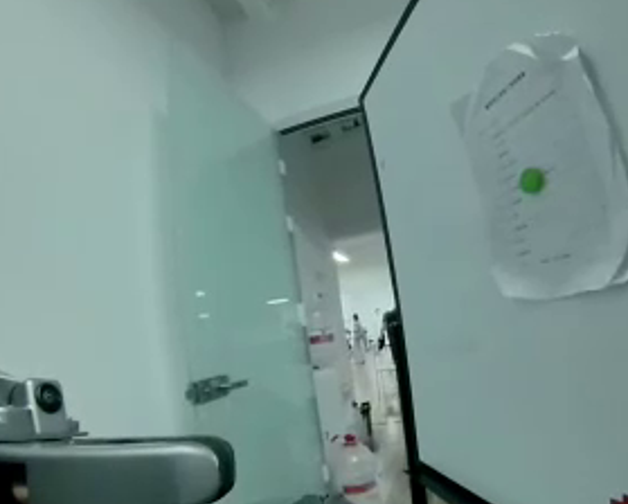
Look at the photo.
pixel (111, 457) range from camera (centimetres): 9
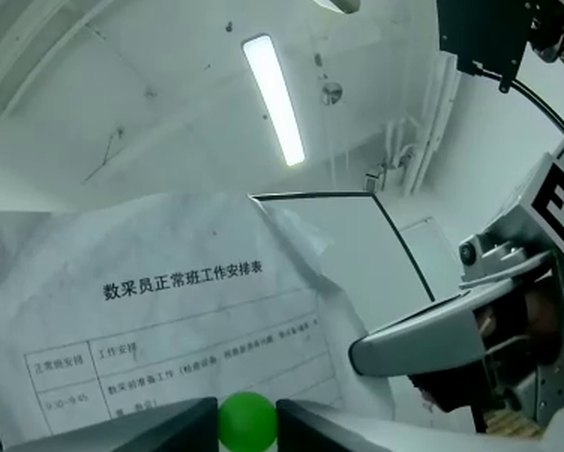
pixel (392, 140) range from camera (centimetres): 322
